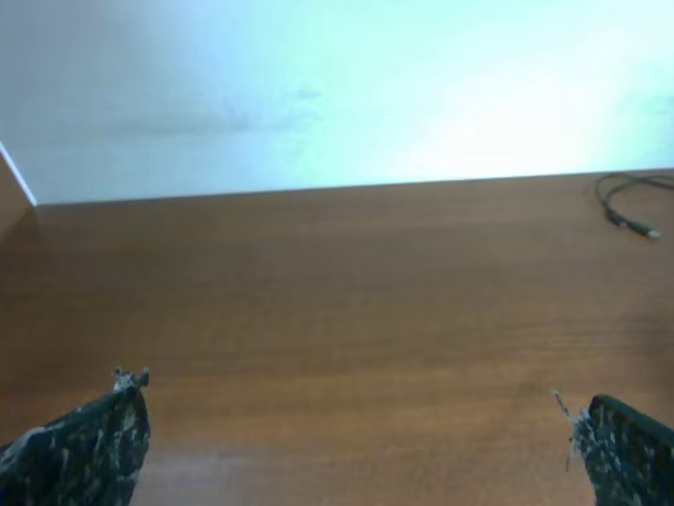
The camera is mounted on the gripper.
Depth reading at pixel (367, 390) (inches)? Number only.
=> 19.0
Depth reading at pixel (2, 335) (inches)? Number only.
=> 23.3
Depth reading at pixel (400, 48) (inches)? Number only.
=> 27.6
